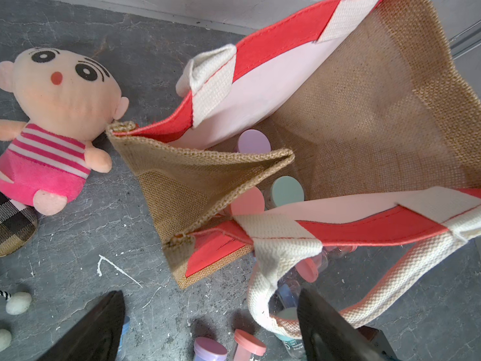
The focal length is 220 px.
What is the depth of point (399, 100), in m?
0.197
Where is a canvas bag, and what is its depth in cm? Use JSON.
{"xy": [344, 80], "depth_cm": 23.0}
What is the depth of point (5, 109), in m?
0.293
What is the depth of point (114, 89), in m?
0.271
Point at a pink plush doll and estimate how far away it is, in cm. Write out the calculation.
Location: (67, 92)
Edge pixels: (28, 204), (69, 51)
Span in the image = sqrt((69 - 28)**2 + (204 - 51)**2) = 158 px
Actual span ~ 16.7 cm
Depth = focal length * actual span / span in the image = 220 * 16.7 / 158 = 23.3 cm
